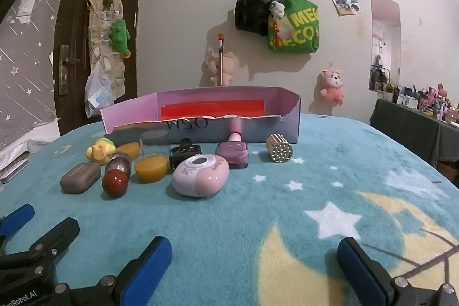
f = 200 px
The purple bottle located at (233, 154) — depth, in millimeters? Roughly 202 millimeters.
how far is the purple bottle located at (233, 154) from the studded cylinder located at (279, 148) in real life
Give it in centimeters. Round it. Roughly 5 centimeters.
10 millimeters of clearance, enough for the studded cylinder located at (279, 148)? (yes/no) No.
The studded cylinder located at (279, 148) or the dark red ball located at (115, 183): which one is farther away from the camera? The studded cylinder.
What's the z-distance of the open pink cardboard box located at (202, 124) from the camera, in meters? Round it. Roughly 0.25 meters.
